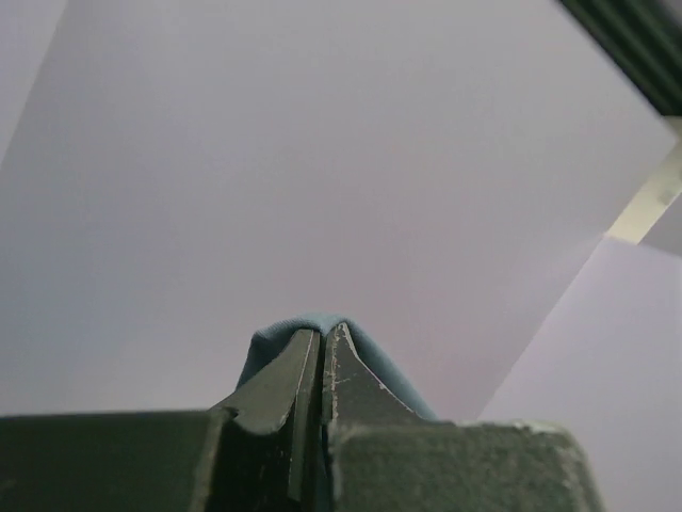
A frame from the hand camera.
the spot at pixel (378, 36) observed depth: 28.5 inches
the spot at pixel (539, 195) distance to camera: 37.2 inches
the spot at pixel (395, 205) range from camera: 33.5 inches
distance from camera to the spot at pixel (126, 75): 25.2 inches
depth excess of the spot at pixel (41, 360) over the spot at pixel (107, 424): 28.6 inches
